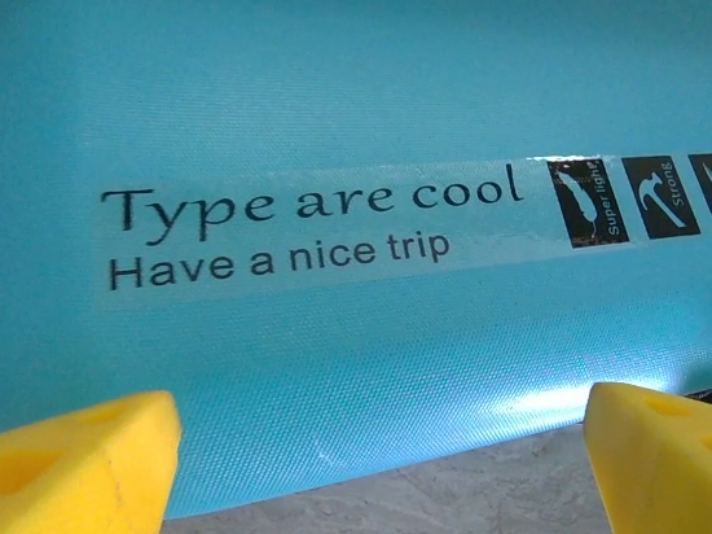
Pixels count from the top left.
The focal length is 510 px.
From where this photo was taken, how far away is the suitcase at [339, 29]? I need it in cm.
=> 16.0 cm.
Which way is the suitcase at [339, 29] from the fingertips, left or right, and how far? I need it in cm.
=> Left 1.2 cm.
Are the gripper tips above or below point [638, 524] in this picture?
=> Above.
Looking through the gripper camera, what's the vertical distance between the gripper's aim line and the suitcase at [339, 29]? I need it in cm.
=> Up 5.8 cm.
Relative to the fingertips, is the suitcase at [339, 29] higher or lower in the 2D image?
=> Higher.
